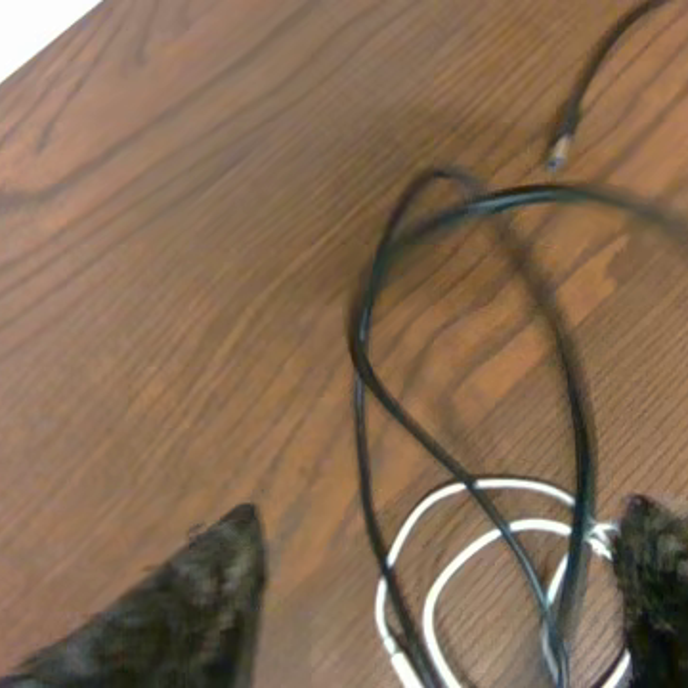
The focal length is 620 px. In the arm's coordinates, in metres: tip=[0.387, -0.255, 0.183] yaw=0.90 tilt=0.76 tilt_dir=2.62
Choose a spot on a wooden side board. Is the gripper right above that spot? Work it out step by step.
Wooden side board: at (92, 270)
Where the gripper would land: (487, 556)
Offset right in the picture ≈ -0.212 m
Offset up in the picture ≈ 0.145 m
Picture right, in the arm's axes = (cos(yaw), sin(yaw)) = (cos(0.90), sin(0.90)) = (0.622, 0.783)
Picture up, in the arm's axes = (-sin(yaw), cos(yaw)) = (-0.783, 0.622)
Move = offset right × picture right + offset up × picture up = -0.212 × (0.622, 0.783) + 0.145 × (-0.783, 0.622) = (-0.245, -0.076) m
Goal = tip + move = (0.387, -0.255) + (-0.245, -0.076) = (0.142, -0.331) m
Distance to move = √((-0.245)² + (-0.076)²) = 0.257 m
Lined up (within 0.02 m)? 0.257 ≥ 0.02, so no
